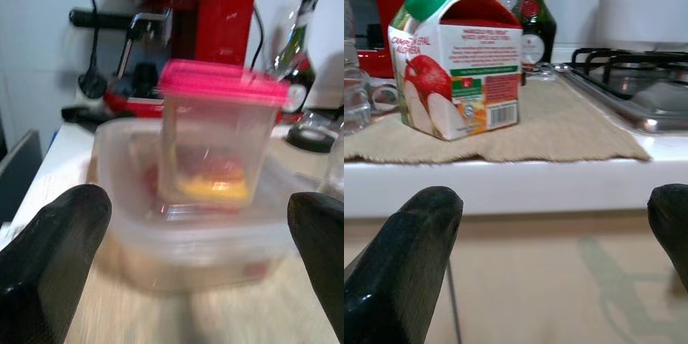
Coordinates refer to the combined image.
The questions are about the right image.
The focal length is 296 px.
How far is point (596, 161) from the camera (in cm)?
17.7
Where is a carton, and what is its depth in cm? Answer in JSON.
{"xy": [457, 74], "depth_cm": 18.5}
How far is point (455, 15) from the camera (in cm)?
17.6
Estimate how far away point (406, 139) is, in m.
0.199
